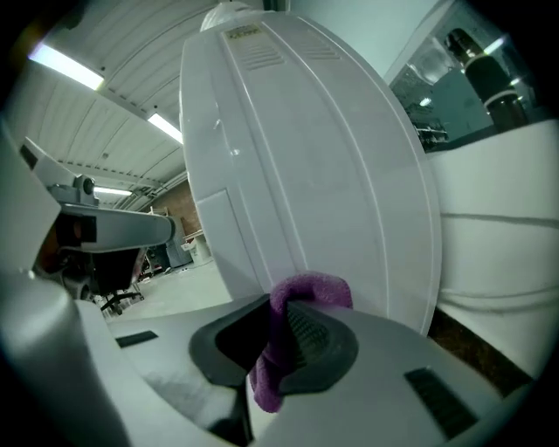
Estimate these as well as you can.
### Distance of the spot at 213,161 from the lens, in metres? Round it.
0.11 m

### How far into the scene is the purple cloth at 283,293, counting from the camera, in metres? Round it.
0.09 m

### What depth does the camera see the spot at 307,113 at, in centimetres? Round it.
10 cm

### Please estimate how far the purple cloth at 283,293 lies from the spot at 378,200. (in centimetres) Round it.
12 cm

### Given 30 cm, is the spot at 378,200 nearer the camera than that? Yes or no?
Yes

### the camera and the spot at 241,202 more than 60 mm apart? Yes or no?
Yes

